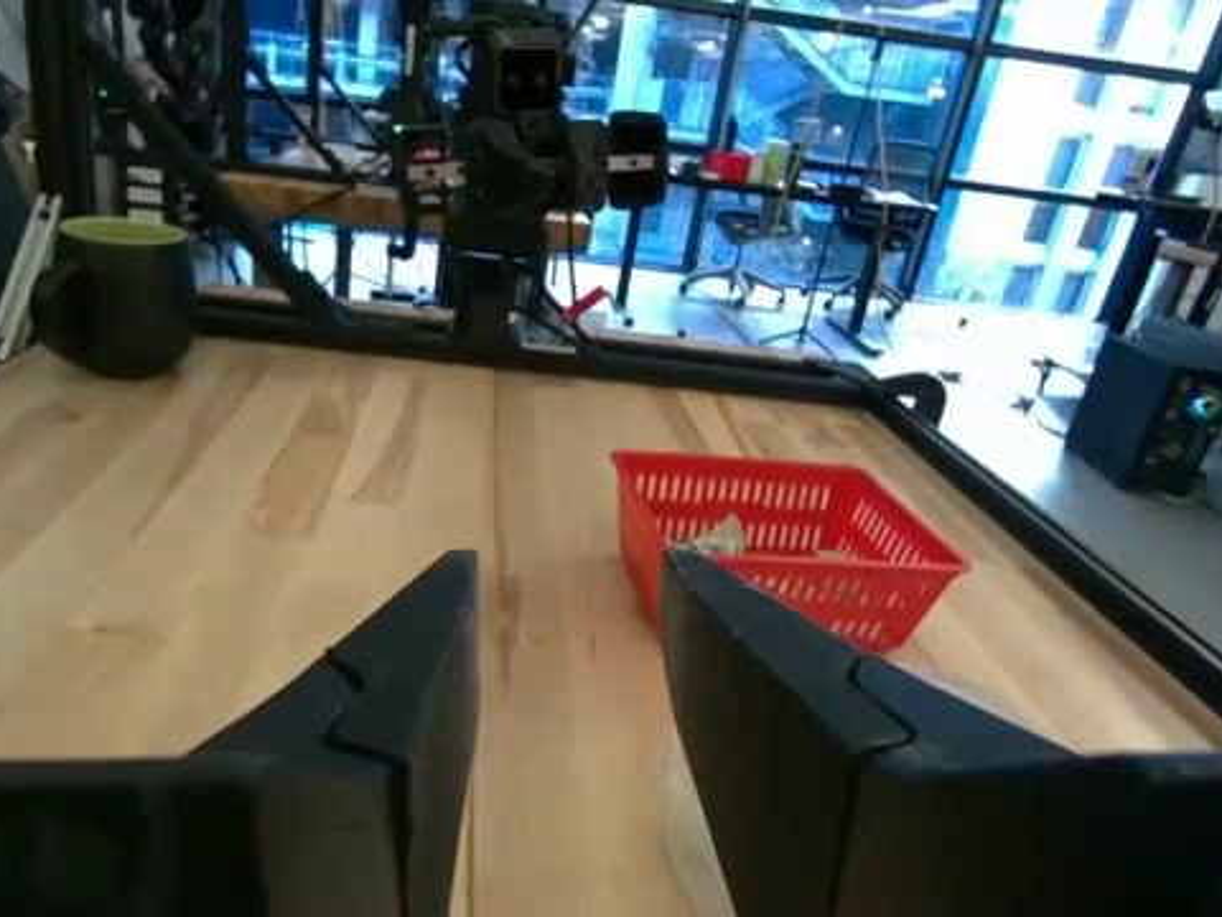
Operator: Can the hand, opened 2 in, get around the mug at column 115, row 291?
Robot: No.
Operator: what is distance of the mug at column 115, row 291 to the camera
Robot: Approx. 22.5 in.
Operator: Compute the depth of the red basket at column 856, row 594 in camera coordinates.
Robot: Approx. 15.0 in.
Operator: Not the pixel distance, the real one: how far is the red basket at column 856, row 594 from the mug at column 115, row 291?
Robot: Approx. 19.8 in.
